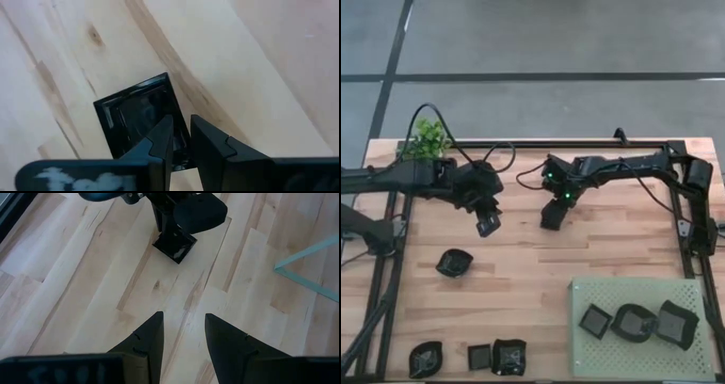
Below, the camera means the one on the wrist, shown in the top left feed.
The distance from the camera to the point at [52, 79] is 162 millimetres.
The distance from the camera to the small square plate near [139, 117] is 125 millimetres.
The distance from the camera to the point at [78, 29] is 146 millimetres.
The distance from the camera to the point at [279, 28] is 100 millimetres.
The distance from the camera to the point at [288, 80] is 102 millimetres.
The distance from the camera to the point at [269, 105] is 107 millimetres.
